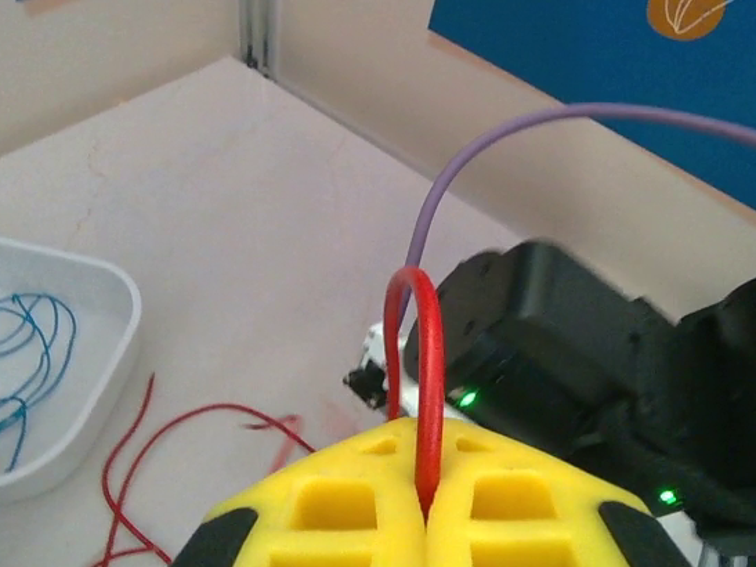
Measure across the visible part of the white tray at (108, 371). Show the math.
Actual size ~ 15.7 cm
Edges: (59, 251), (59, 483)
Apparent size = 483 - 251 = 232 px
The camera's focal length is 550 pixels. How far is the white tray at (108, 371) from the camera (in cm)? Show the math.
Distance = focal length * actual size / apparent size = 550 * 15.7 / 232 = 37.2 cm
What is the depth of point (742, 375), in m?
0.176
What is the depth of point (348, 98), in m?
0.720
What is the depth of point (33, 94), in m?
0.524
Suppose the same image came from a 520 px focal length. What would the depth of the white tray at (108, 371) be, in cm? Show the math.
Distance = focal length * actual size / apparent size = 520 * 15.7 / 232 = 35.2 cm
